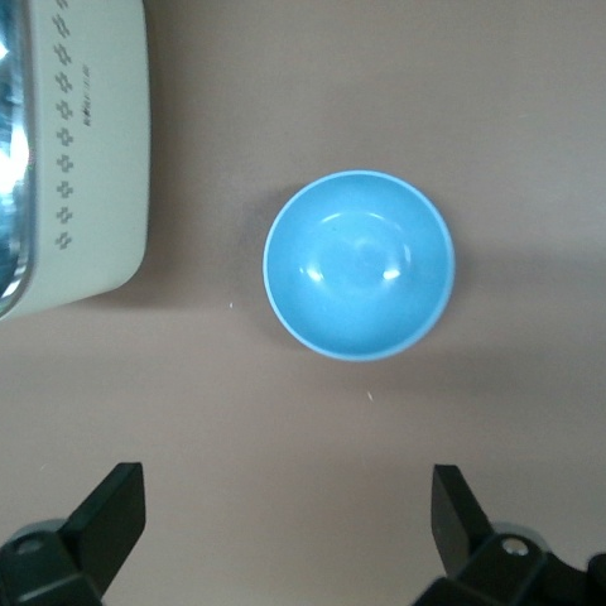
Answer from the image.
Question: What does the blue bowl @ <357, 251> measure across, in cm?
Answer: 13.6

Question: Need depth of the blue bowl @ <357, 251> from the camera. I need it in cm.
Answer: 38.7

